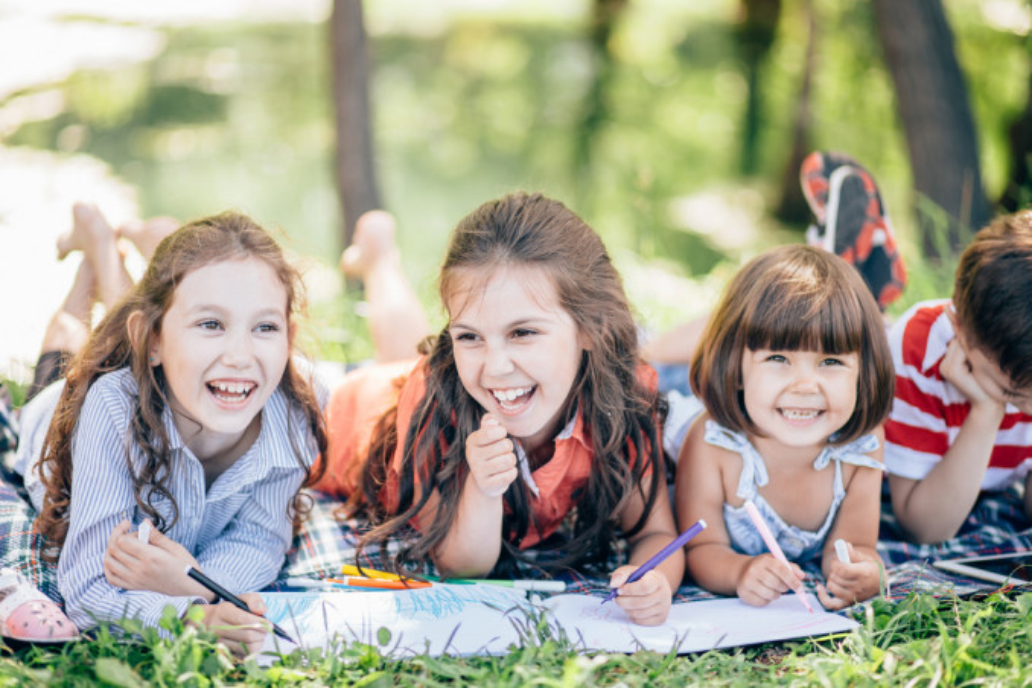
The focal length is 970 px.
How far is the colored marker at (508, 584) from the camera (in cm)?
213.9
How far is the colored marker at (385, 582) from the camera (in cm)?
217.6
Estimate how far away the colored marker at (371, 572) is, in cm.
222.5
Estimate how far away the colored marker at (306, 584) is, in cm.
218.8
